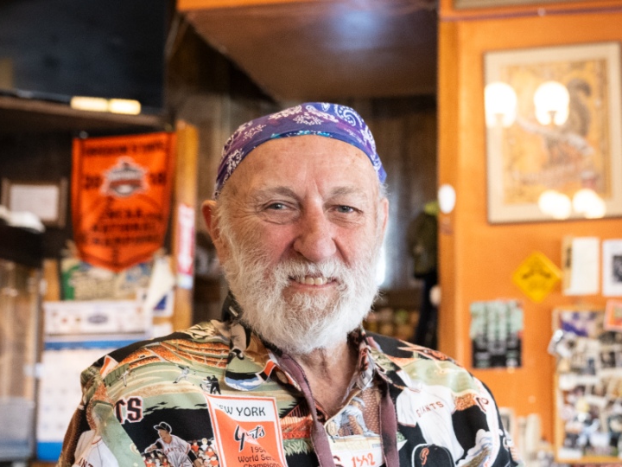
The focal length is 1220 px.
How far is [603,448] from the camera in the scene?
541cm

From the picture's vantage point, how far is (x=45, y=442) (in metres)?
7.85

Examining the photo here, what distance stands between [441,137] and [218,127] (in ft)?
9.71

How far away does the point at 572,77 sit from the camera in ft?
18.6

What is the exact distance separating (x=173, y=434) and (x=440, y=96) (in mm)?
4475

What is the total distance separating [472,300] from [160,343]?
4.07 m

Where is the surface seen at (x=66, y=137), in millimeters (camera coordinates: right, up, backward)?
(-1593, 634, -8246)

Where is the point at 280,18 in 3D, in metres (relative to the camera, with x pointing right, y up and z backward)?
(-0.16, 1.16, -6.66)

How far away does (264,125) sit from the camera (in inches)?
71.8

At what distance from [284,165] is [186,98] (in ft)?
21.2

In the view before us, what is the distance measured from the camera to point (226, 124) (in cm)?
860

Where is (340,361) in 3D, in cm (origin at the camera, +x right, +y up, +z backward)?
(5, -20, -189)

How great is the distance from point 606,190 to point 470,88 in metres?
0.82

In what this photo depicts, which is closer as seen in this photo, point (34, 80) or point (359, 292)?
point (359, 292)

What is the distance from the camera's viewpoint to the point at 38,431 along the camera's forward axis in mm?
7860

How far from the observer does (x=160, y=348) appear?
5.61ft

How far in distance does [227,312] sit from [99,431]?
329 millimetres

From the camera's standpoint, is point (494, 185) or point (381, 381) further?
point (494, 185)

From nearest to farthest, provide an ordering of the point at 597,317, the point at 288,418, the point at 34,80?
the point at 288,418 < the point at 597,317 < the point at 34,80

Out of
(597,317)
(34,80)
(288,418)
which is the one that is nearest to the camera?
(288,418)

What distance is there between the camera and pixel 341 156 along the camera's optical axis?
1811mm

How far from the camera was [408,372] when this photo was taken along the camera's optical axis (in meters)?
1.89

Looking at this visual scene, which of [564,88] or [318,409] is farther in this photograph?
[564,88]
